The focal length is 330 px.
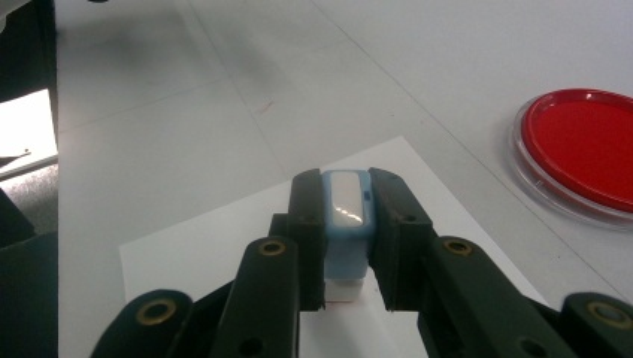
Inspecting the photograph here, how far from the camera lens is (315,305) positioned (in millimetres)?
77

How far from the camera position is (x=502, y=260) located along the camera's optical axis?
0.135 meters

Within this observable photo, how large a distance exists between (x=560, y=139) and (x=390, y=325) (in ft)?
0.401

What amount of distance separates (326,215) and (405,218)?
0.070 feet

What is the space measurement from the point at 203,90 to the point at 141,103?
4.0cm

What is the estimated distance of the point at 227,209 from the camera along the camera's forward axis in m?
0.154

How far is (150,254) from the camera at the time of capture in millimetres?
142

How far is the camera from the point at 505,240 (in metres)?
0.140

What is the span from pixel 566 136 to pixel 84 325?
0.229 meters

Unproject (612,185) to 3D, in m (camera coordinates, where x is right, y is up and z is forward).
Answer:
(0.128, -0.003, 0.139)

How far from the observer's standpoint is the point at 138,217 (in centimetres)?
15.4

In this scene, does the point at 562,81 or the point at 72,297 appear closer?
the point at 72,297

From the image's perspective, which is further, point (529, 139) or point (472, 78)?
point (472, 78)

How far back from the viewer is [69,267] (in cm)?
14.0

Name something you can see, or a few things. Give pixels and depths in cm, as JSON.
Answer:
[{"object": "blue stamp", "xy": [347, 217], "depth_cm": 8.6}, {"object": "white paper", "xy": [224, 239], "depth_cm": 14.5}, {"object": "red dish", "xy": [582, 152], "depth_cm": 15.1}]

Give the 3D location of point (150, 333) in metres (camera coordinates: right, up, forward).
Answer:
(-0.026, -0.025, 0.051)

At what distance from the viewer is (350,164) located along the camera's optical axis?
0.550 feet

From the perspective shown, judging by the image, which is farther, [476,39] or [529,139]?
[476,39]
